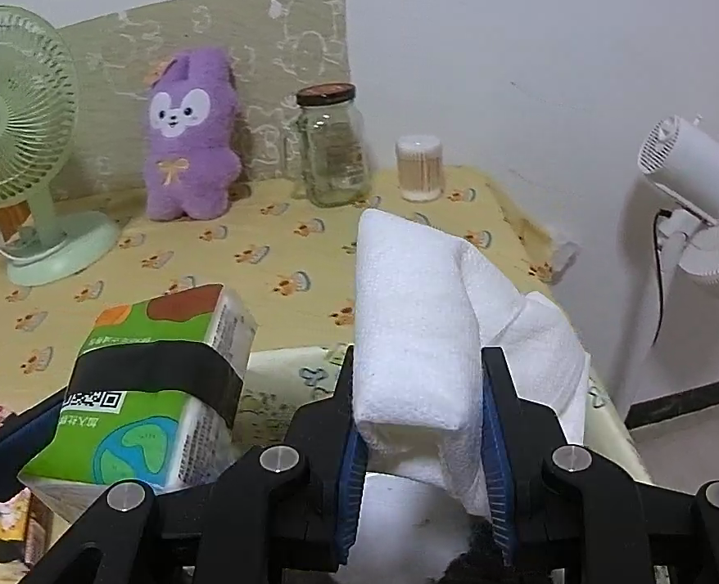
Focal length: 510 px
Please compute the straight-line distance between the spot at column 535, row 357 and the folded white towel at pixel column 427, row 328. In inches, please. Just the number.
2.0
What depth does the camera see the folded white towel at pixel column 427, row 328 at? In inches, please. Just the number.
4.0
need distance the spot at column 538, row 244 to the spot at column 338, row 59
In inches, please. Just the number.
16.2
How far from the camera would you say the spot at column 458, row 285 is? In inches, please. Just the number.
4.6
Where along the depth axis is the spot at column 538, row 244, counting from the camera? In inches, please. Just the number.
29.5
